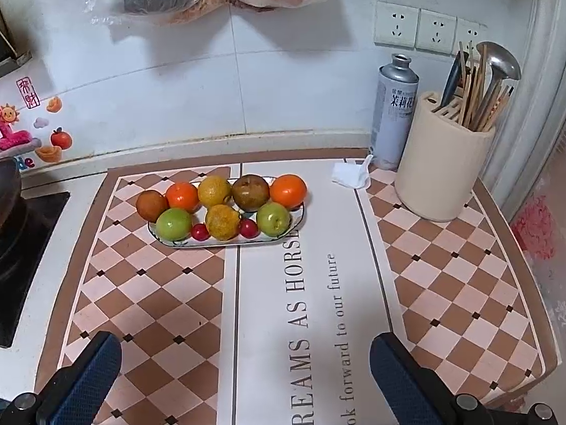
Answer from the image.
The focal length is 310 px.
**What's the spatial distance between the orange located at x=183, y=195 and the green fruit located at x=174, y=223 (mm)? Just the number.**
65

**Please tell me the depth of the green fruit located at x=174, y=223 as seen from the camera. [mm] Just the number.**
509

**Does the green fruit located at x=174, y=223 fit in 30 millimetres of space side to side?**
No

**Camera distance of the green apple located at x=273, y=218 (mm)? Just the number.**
489

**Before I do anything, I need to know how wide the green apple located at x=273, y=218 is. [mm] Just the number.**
54

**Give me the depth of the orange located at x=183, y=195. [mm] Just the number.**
547

